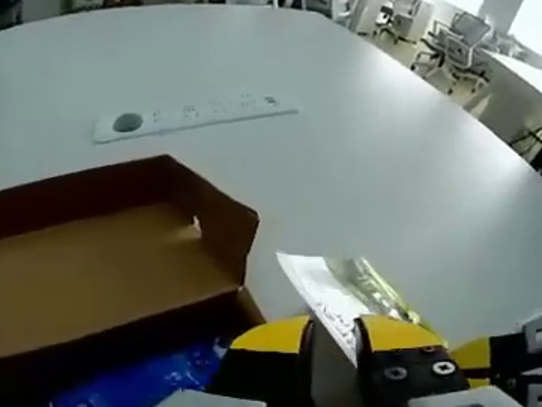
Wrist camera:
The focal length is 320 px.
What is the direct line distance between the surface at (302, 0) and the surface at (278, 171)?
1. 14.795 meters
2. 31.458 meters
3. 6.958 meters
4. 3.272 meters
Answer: 4.
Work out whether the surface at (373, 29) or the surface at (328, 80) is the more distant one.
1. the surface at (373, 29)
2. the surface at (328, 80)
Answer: 1.
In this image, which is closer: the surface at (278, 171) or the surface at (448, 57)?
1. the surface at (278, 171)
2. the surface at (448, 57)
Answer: 1.
